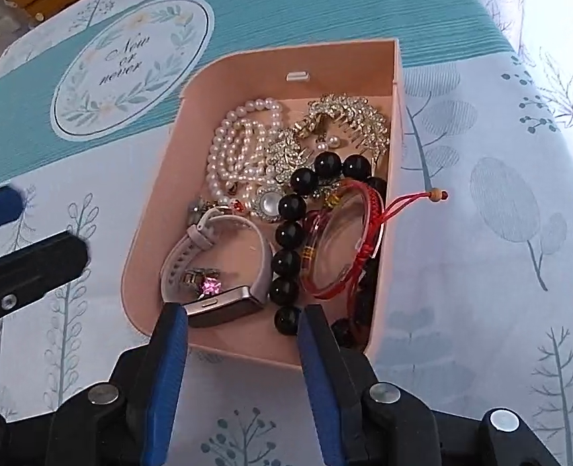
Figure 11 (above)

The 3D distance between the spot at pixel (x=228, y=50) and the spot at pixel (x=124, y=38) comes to 0.160 m.
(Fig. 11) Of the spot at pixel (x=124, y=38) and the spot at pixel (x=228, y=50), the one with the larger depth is the spot at pixel (x=124, y=38).
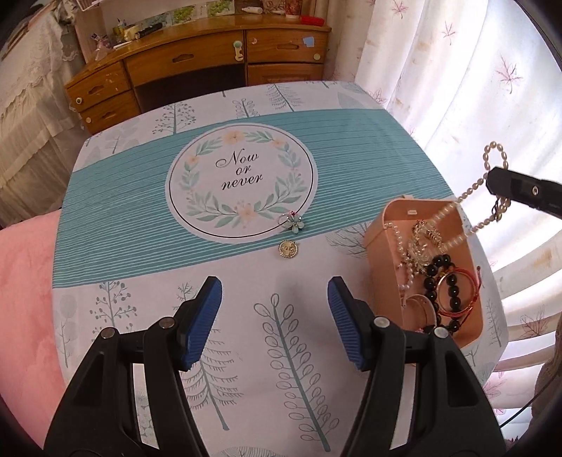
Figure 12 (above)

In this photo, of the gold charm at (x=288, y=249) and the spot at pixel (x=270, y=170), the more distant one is the spot at pixel (x=270, y=170).
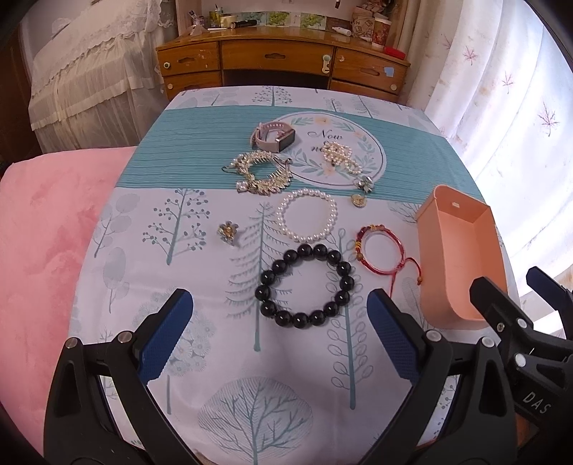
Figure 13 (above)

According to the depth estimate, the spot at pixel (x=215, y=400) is 0.144 m from the camera.
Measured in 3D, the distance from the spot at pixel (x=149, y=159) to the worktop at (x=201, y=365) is 0.312 m.
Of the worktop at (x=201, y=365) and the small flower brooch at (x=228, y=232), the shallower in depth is the worktop.
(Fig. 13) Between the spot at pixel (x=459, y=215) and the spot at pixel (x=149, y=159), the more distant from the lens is the spot at pixel (x=149, y=159).
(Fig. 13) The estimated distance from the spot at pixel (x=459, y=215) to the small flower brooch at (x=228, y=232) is 0.335 m.
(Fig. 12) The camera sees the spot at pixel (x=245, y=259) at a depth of 0.222 m.
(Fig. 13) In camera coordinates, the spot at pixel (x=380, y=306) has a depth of 0.096 m.
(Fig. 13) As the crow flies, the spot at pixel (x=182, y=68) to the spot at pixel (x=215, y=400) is 1.198 m.
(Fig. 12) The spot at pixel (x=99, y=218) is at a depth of 0.238 m.
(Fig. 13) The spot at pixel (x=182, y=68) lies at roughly 0.792 m from the camera.
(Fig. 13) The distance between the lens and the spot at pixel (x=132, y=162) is 0.298 m.
